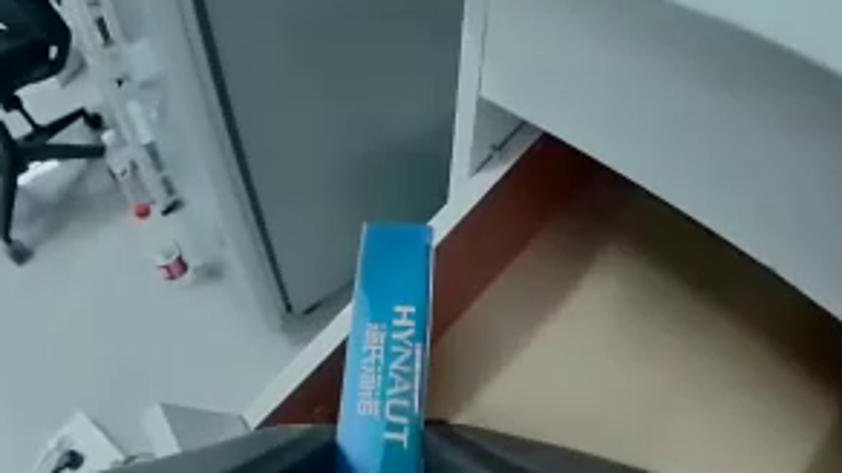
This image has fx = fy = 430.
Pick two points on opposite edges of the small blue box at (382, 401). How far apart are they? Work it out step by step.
True size ≈ 2.2 cm
Edge pixels: (341, 400), (425, 403)
Apparent size = √((425 − 341)² + (403 − 400)²) = 84 px
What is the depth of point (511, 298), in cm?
27.1
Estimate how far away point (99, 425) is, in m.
0.744
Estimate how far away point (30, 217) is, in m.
1.208
